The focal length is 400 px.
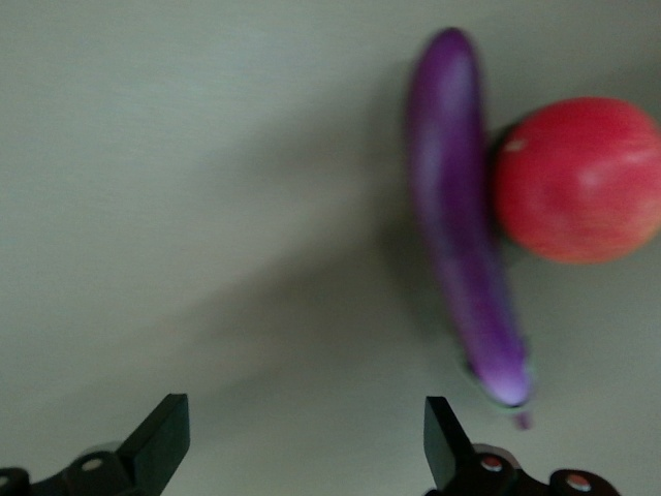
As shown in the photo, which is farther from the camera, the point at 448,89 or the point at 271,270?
the point at 271,270

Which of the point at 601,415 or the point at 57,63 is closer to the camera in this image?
the point at 57,63

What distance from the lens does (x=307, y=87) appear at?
20.6 centimetres

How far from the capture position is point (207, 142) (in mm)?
210

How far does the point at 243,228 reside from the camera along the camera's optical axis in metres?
0.23

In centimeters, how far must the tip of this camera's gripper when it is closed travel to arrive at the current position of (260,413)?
12.2

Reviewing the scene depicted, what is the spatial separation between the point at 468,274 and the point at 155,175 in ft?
0.58

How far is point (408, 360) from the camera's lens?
0.866ft

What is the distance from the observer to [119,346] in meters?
0.24

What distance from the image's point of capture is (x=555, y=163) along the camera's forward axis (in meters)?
0.18

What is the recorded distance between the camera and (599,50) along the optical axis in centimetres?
21.1

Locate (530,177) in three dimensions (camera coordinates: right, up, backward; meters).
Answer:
(0.093, 0.036, -0.189)

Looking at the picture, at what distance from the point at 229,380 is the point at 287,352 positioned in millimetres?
43

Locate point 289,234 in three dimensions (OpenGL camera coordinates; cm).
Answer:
(-2.5, 1.1, -23.0)

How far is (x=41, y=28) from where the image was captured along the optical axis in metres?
0.19

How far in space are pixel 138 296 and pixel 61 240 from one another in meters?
0.05

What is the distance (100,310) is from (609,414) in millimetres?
358

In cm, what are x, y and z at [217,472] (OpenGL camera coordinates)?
(-8.3, -15.7, -28.3)

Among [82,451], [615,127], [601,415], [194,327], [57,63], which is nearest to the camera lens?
[615,127]

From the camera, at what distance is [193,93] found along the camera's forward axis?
202 millimetres

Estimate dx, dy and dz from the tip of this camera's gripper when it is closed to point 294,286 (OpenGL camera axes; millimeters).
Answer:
(-13, 42, -77)

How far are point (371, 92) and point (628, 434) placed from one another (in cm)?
31.5

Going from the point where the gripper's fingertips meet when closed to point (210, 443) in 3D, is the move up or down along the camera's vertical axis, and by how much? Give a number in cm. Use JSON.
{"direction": "down", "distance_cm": 7.0}

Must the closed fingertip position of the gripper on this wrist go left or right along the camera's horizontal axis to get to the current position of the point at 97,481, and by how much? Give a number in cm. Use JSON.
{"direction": "left", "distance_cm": 4.7}

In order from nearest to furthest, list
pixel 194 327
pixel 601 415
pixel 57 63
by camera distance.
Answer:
1. pixel 57 63
2. pixel 194 327
3. pixel 601 415

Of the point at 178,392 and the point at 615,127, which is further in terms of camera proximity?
the point at 178,392

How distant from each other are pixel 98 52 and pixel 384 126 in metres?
0.15
